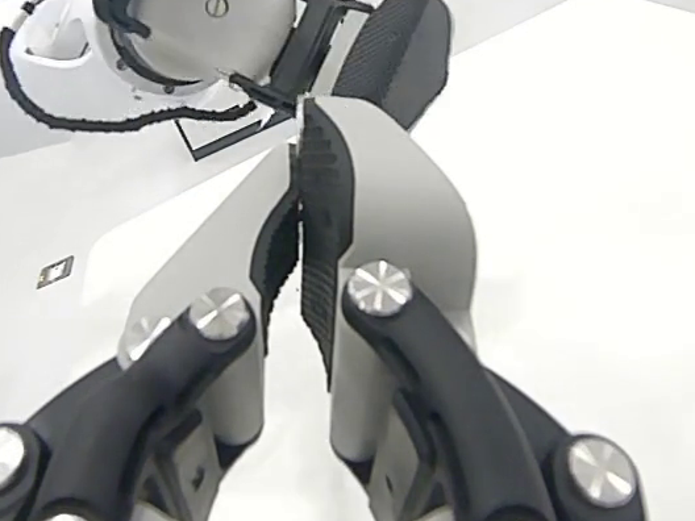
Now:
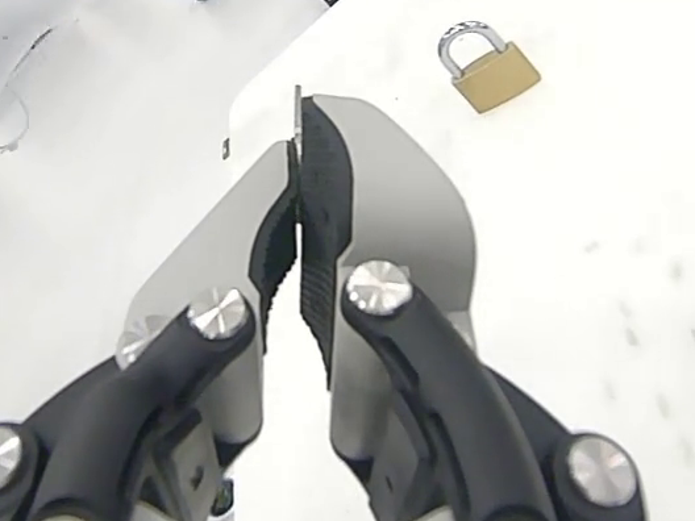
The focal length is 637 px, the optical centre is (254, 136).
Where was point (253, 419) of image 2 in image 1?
on the gripper
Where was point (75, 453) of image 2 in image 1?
on the gripper
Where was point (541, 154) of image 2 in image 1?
hidden
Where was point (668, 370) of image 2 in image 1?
out of view
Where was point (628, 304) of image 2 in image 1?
out of view
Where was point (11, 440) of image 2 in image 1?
on the gripper
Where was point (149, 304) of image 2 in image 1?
on the gripper
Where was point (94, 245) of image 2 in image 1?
out of view
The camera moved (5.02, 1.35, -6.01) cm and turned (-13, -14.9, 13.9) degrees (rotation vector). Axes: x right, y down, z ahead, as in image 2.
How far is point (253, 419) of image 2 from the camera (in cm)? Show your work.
Same point in image 1: it moves with the camera, so can't triangulate
Estimated depth ~ 9.0 cm
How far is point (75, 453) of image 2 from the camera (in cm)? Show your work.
Same point in image 1: it moves with the camera, so can't triangulate
Estimated depth ~ 7.0 cm
